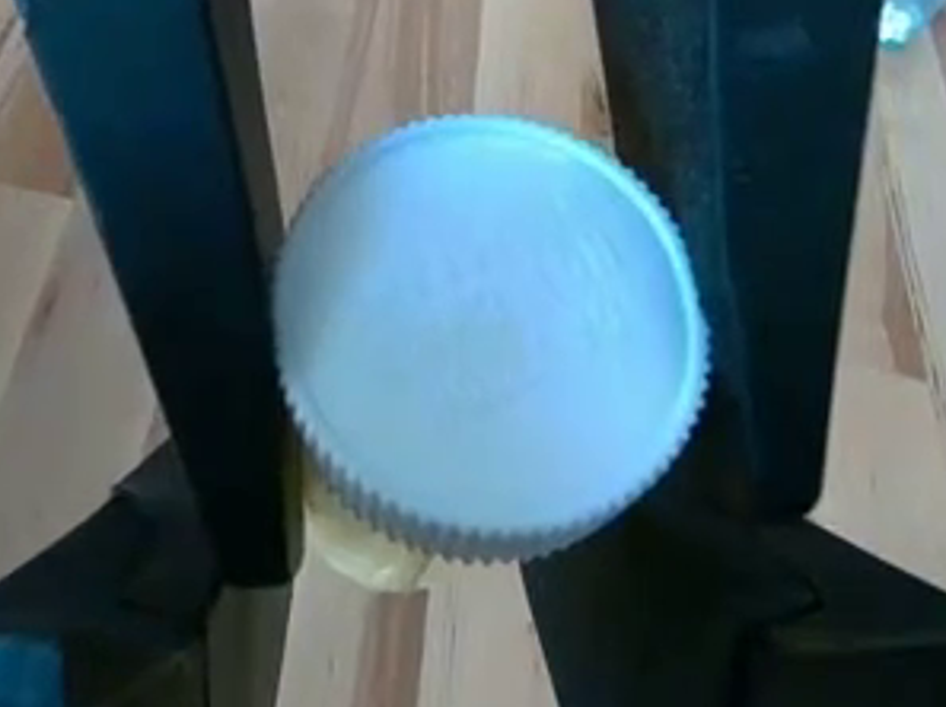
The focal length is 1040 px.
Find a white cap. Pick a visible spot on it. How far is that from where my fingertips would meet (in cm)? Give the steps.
Where the fingertips would meet: at (421, 418), depth: about 11.0 cm
White cap: at (488, 332), depth: about 6.8 cm
Forward = object depth - fingertip depth = 6.8 - 11.0 = -4.2 cm
Right of the fingertips: about 0.1 cm
Down from the fingertips: about -1.3 cm
Distance = sqrt(forward^2 + right^2 + down^2) = sqrt((-4.2)^2 + 0.1^2 + (-1.3)^2) = 4.4 cm
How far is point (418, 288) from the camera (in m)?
0.07
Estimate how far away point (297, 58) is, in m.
0.40
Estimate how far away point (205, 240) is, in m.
0.07
